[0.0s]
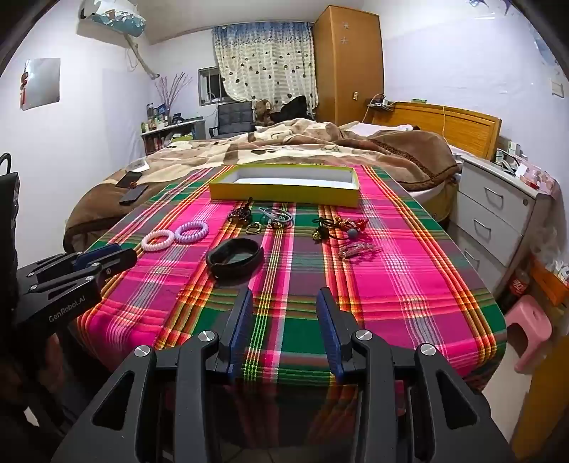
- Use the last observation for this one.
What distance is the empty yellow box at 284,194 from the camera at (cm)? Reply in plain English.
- The empty yellow box at 284,194 sits 37.4 centimeters from the camera.
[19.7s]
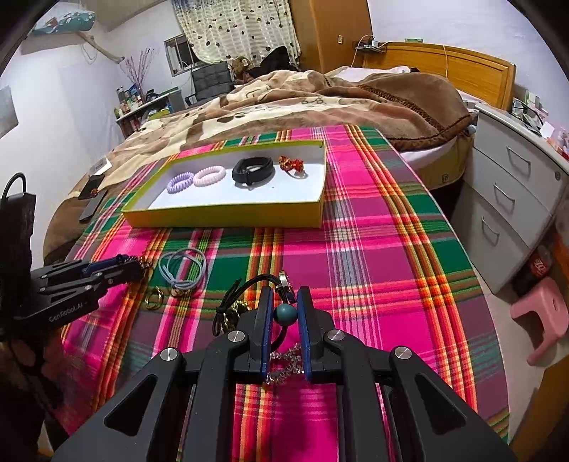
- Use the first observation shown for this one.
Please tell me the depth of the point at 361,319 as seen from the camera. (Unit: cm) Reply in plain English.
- Looking through the camera, the point at 361,319 is about 17.2 centimeters away.
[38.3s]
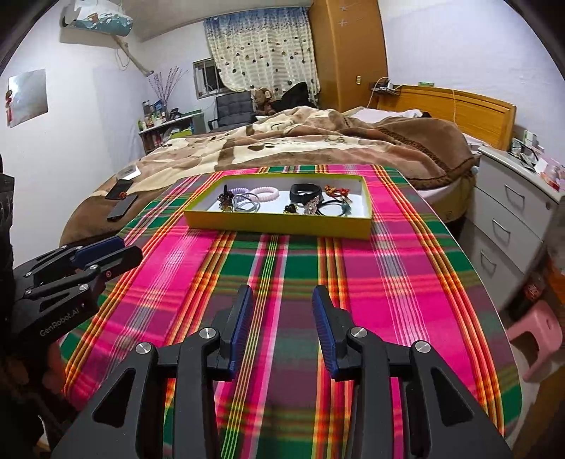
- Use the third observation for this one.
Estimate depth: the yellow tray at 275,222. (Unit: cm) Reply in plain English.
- Along the camera's viewing axis, the yellow tray at 275,222 is 28.7 centimeters out.
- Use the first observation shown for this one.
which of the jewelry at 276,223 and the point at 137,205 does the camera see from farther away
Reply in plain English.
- As for the jewelry at 276,223 and the point at 137,205, the farther away is the point at 137,205.
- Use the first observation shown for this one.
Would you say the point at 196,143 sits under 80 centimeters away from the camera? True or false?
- False.
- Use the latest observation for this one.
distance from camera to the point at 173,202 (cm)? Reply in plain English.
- The point at 173,202 appears at a camera distance of 43.7 centimeters.
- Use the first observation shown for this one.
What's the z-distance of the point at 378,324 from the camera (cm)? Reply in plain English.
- Seen from the camera, the point at 378,324 lies at a depth of 16.5 centimeters.
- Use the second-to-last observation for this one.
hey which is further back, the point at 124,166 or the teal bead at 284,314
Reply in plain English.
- Depth comparison of the point at 124,166 and the teal bead at 284,314: the farther is the point at 124,166.
